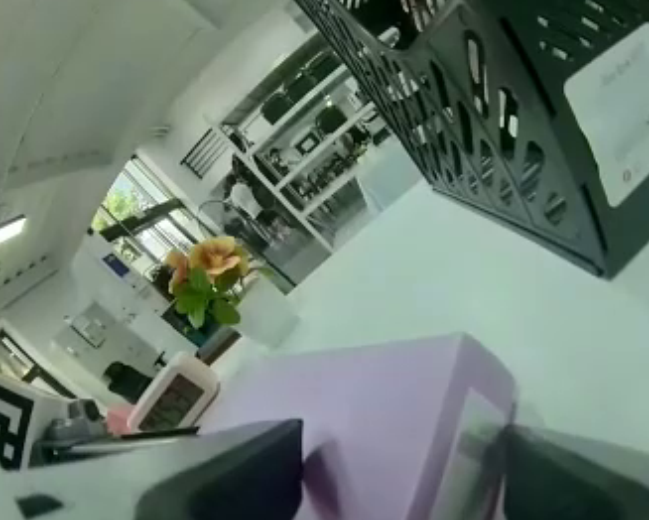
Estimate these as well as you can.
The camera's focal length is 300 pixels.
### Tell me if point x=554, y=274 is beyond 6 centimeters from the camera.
Yes

